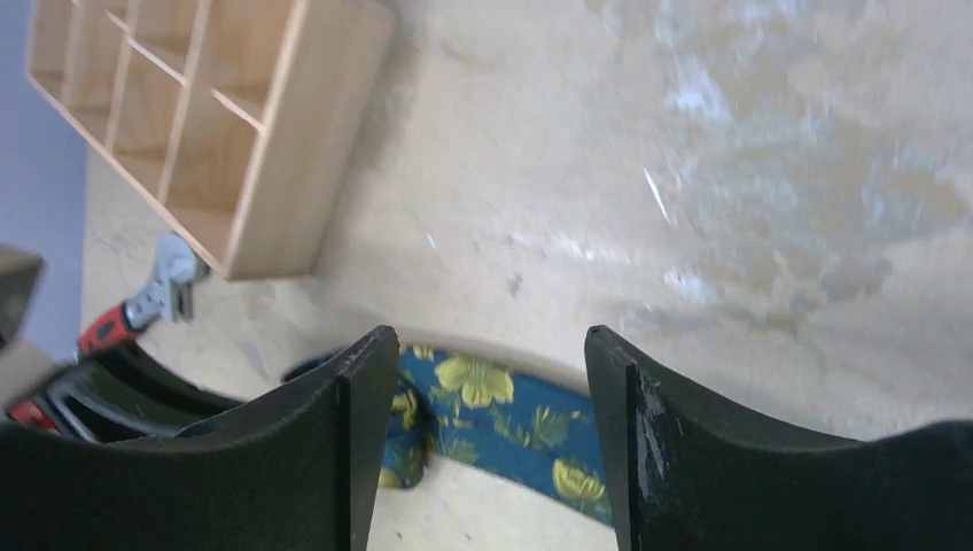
teleop check: sideways distance from claw to the wooden tray at x=211, y=88? [cm] Reply in plain English.
Answer:
With respect to the gripper tips, the lateral displacement of the wooden tray at x=211, y=88 is 15.6 cm left.
Along the approach direction, how far must the gripper still advance to reach the wooden tray at x=211, y=88? [cm] Reply in plain English.
Answer:
To be level with the wooden tray at x=211, y=88, the gripper must still advance 17.3 cm.
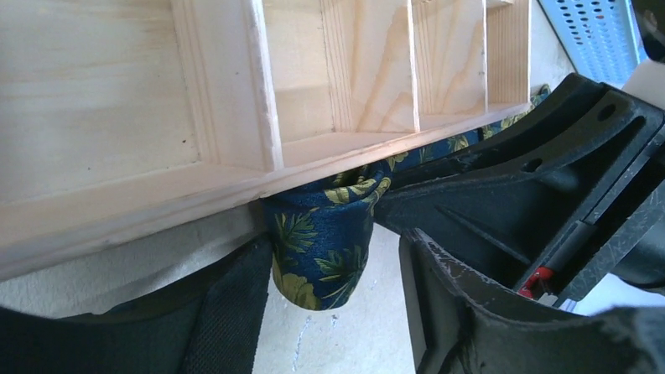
teleop check: sideways distance from claw to the wooden tray at x=205, y=86? [cm] Reply in plain English.
Answer:
With respect to the gripper tips, the lateral displacement of the wooden tray at x=205, y=86 is 4.8 cm left.
Along the approach direction, how far must the gripper still advance to reach the wooden tray at x=205, y=86? [cm] Reply in plain English.
Answer:
To be level with the wooden tray at x=205, y=86, the gripper must still advance 2.9 cm.
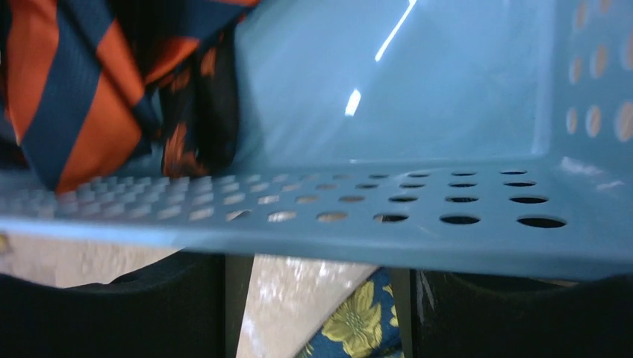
teleop check: sideways distance from claw to the blue basket at x=436, y=147? [cm] Reply in plain English.
Answer:
With respect to the gripper tips, the lateral displacement of the blue basket at x=436, y=147 is 5.2 cm right.
Along the approach direction, how far must the gripper still advance to reach the blue basket at x=436, y=147? [cm] Reply in plain English.
Answer:
To be level with the blue basket at x=436, y=147, the gripper must still advance 2.1 cm.
